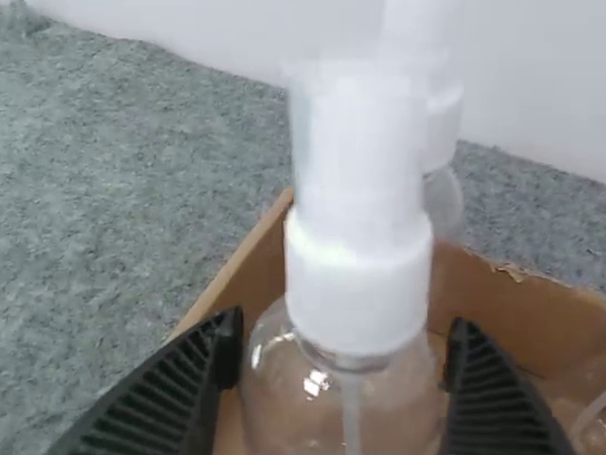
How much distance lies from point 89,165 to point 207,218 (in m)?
0.08

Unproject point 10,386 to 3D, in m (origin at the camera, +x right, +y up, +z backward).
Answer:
(-0.117, -0.063, -0.198)

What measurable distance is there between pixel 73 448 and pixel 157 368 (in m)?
0.02

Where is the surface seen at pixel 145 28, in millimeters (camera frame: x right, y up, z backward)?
(-102, 129, -321)

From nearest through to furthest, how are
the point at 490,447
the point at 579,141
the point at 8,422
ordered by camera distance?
the point at 490,447, the point at 8,422, the point at 579,141

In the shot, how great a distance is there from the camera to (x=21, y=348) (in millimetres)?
209

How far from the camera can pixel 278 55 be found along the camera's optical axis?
0.978 ft

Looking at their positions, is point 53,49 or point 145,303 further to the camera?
point 53,49

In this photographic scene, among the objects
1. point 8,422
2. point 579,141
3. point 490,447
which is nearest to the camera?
point 490,447

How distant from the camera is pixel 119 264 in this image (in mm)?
236

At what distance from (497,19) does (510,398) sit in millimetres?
202

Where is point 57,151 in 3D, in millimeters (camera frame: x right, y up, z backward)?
(-140, 44, -283)

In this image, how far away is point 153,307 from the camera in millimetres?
223

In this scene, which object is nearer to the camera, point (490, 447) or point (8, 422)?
point (490, 447)

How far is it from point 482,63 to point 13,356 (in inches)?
10.19

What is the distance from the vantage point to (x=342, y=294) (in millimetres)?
89

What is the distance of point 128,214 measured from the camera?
255mm

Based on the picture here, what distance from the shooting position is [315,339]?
0.318 feet

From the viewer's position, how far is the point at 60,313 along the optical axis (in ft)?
0.72

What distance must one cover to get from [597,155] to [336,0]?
0.16 meters

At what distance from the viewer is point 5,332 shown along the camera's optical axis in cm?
21.3

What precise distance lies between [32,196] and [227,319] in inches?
7.50
